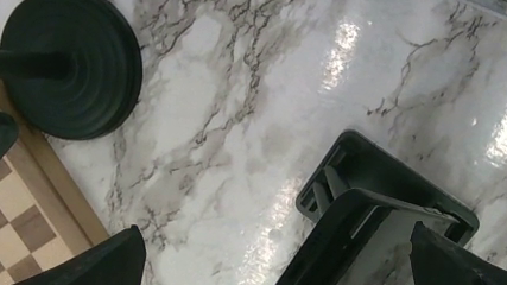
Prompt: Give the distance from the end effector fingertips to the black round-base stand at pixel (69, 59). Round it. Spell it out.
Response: twenty-seven centimetres

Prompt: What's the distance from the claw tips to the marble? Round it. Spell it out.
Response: twenty-one centimetres

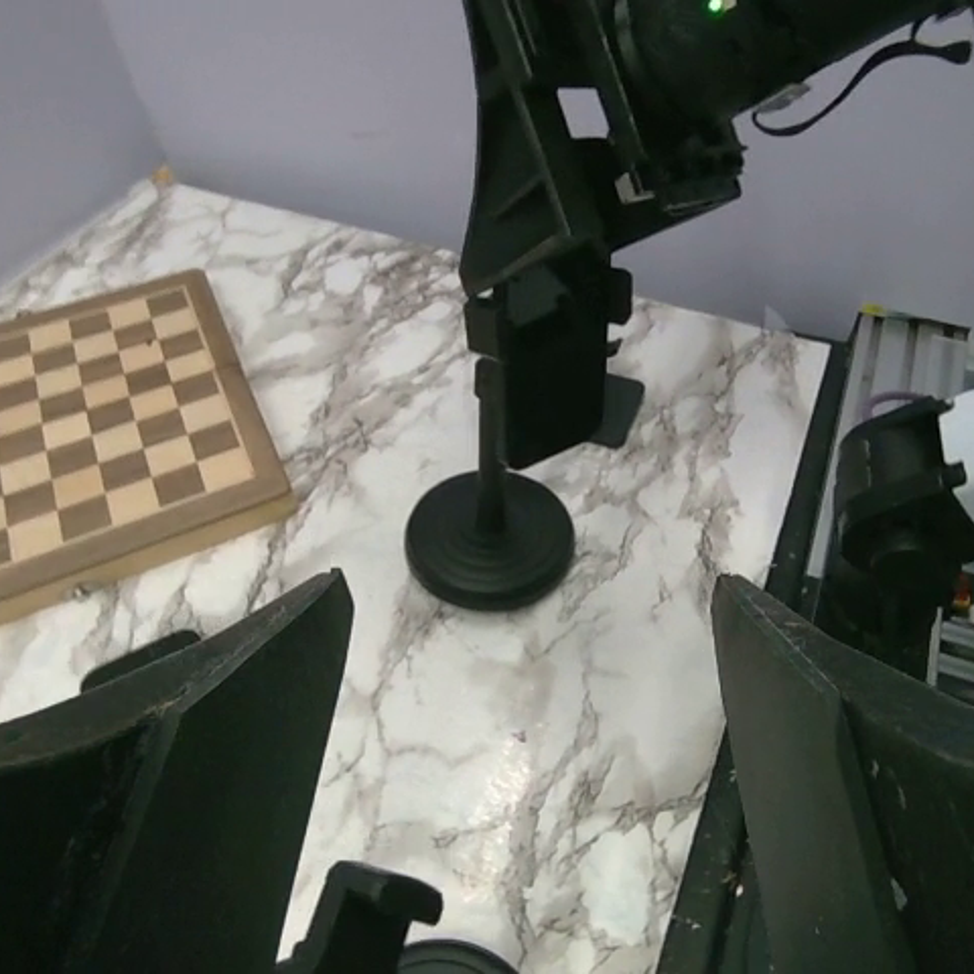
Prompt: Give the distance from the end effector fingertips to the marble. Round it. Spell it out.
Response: thirty-three centimetres

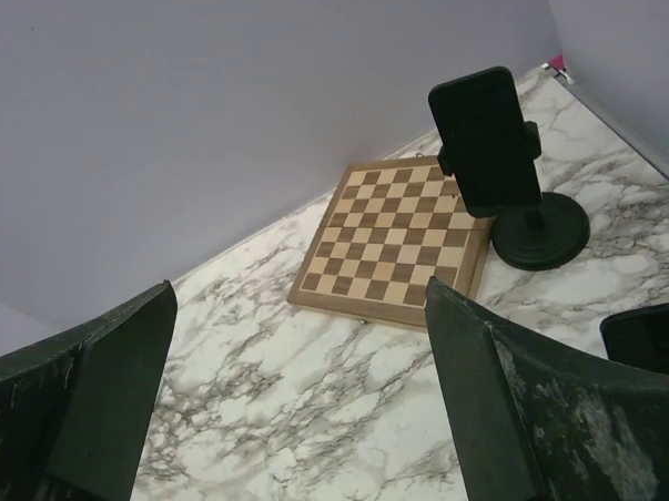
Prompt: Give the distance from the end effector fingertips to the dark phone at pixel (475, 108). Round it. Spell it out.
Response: thirty centimetres

